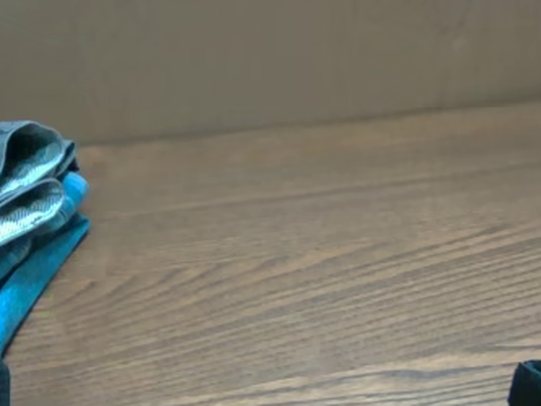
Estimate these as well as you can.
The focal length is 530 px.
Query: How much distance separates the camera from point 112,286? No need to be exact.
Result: approx. 0.39 m
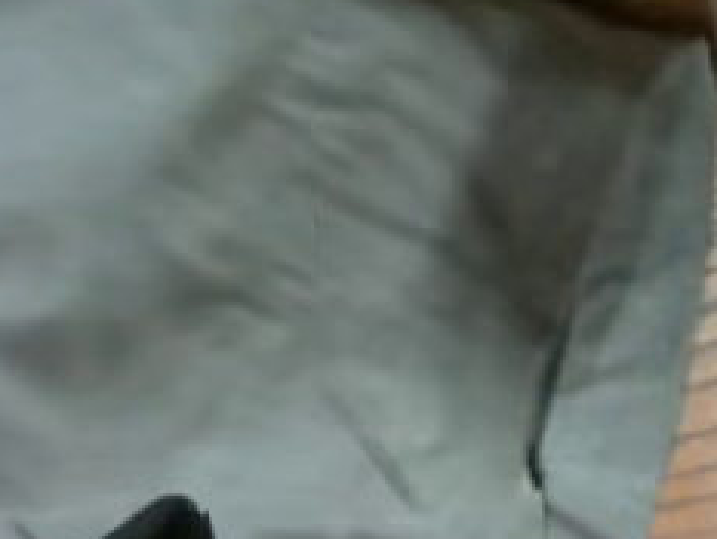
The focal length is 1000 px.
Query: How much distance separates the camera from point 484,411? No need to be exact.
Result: approx. 0.22 m
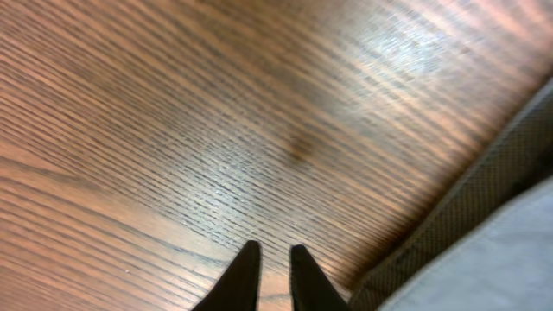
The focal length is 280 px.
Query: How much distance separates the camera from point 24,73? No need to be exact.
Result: approx. 0.12 m
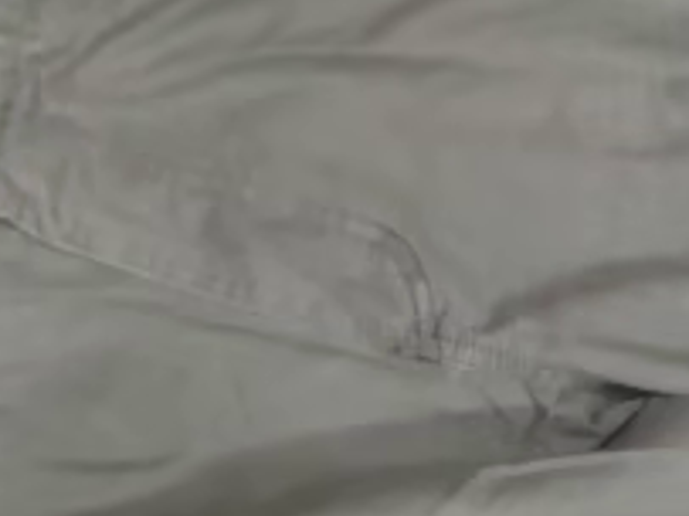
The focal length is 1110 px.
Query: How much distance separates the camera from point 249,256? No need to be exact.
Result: approx. 0.41 m
